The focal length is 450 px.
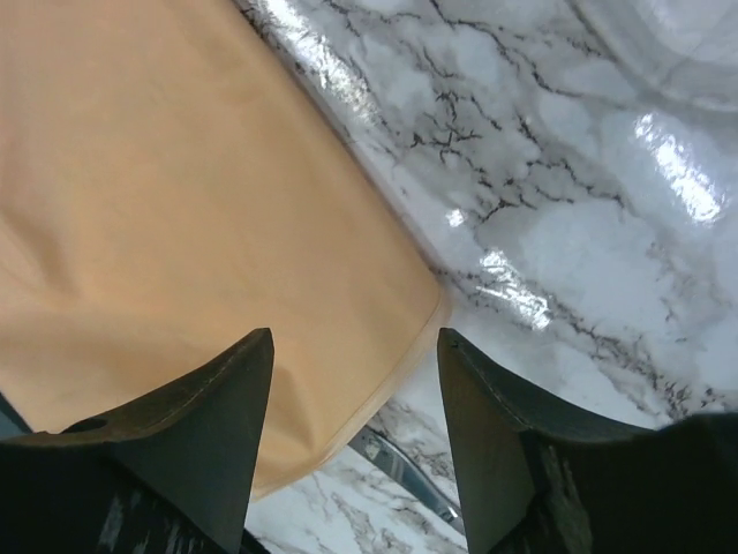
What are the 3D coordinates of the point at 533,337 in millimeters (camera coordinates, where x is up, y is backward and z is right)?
(-25, -197, 70)

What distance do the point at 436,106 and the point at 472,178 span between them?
3.0 cm

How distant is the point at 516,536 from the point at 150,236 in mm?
237

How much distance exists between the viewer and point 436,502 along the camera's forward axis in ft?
0.881

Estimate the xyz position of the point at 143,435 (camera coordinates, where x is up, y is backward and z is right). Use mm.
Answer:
(-23, -66, -34)

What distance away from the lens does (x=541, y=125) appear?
0.158m

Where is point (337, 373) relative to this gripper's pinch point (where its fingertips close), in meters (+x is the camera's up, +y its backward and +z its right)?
(-0.031, -0.094, -0.013)

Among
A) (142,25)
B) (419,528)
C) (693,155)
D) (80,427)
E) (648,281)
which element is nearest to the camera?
(80,427)

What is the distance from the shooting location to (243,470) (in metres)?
0.113

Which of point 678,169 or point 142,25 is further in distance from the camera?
point 142,25

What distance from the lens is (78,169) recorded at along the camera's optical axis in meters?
0.243

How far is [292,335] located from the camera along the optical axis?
0.799 ft

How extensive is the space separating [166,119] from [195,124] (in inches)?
0.64

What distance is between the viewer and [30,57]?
0.219m

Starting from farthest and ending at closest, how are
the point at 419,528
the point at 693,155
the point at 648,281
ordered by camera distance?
the point at 419,528
the point at 648,281
the point at 693,155

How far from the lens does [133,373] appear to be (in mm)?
303

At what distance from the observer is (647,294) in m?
0.173

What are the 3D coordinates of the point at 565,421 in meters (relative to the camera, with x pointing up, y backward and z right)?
(-0.023, -0.072, 0.031)

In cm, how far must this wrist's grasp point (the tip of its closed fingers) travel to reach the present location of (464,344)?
4.0

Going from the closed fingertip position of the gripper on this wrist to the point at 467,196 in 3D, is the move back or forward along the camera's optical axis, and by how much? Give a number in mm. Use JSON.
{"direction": "forward", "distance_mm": 30}

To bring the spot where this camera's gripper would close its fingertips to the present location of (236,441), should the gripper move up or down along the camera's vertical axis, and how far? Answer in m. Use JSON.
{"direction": "down", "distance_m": 0.019}

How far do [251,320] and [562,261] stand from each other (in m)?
0.162

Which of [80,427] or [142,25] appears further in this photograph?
[142,25]

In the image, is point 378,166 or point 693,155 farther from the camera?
point 378,166

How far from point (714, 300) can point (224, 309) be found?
8.97 inches

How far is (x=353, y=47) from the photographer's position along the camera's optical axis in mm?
167

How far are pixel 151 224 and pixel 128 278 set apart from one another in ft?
0.158
